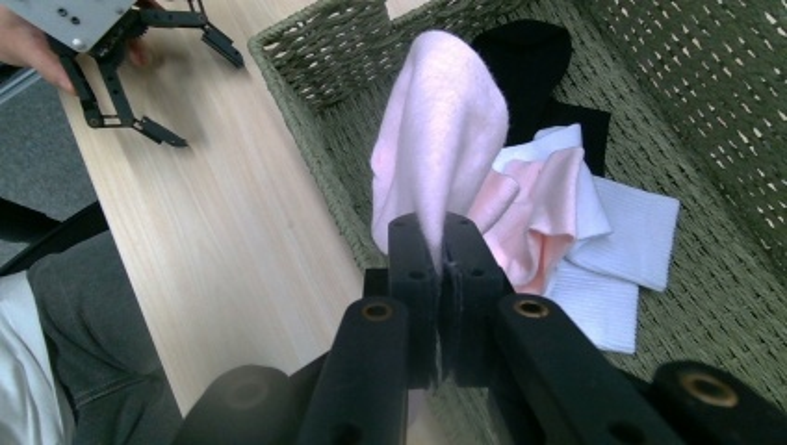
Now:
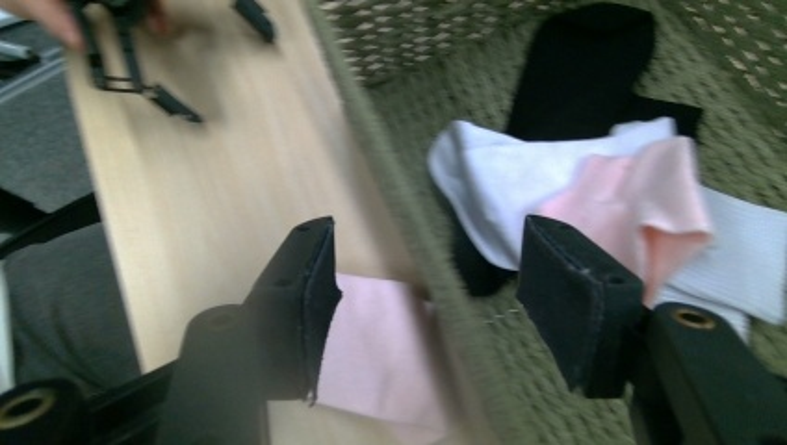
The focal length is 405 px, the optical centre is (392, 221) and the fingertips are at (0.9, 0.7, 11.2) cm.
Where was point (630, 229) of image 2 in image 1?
[527, 229]
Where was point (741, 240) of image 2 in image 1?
[638, 223]
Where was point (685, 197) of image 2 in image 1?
[565, 204]
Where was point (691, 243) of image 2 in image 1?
[564, 242]
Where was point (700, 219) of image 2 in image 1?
[569, 224]
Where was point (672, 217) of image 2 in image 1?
[552, 222]
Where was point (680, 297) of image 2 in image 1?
[587, 275]
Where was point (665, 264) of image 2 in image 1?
[550, 257]
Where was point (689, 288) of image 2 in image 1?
[593, 267]
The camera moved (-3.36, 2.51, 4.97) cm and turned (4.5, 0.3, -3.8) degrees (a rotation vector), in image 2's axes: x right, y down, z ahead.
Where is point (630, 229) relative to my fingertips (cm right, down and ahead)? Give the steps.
Match in image 1: (527, 229)
Lens distortion: small
Without the rotation = (527, 229) rotated by (-4.5, -0.3, 3.8) degrees = (523, 270)
Shift in x = 523 - 630 = -107 px
Pixels from centre = 523 - 392 = 131 px
Depth = (focal length · move right - pixels from centre · move ahead) / shift = (405 · (-3.36) - 131 · 4.97) / (-107) = (-1360.8 - 651.07) / (-107) = -2011.87 / (-107) = 18.8 cm
Right of the camera = (x - centre x) · depth / focal length = (630 - 392) · 18.8 / 405 = 11.0 cm
Down from the camera = (y - centre y) · depth / focal length = (229 - 221) · 18.8 / 405 = 0.4 cm
From the fingertips = (right, down, depth) - fingertips = (11.0, 0.4, 18.8) - (0.9, 0.7, 11.2) = (10.1, -0.3, 7.6) cm
Between the fingers? no
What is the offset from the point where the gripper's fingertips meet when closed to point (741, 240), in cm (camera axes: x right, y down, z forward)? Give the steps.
Match in image 1: (638, 223)
Lens distortion: small
Without the rotation = (638, 223) rotated by (-4.5, -0.3, 3.8) degrees = (635, 271)
Shift in x = 635 - 741 = -106 px
Pixels from centre = 635 - 392 = 243 px
Depth = (focal length · move right - pixels from centre · move ahead) / shift = (405 · (-3.36) - 243 · 4.97) / (-106) = (-1360.8 - 1207.71) / (-106) = -2568.51 / (-106) = 24.2 cm
Right of the camera ≈ 21.1 cm
Down from the camera ≈ 1.1 cm
From the fingertips = (right, down, depth) - fingertips = (21.1, 1.1, 24.2) - (0.9, 0.7, 11.2) = (20.2, 0.4, 13.0) cm
Between the fingers? no
